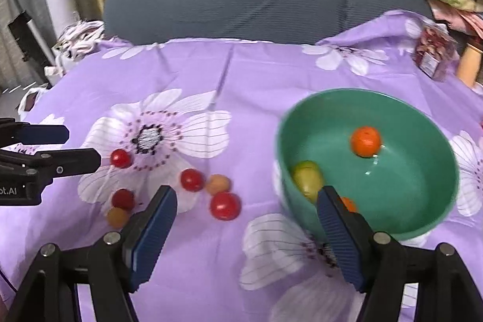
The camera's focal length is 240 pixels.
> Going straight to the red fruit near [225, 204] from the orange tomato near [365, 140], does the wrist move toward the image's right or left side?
Left.
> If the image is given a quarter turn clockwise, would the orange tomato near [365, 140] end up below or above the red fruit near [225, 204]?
Below.
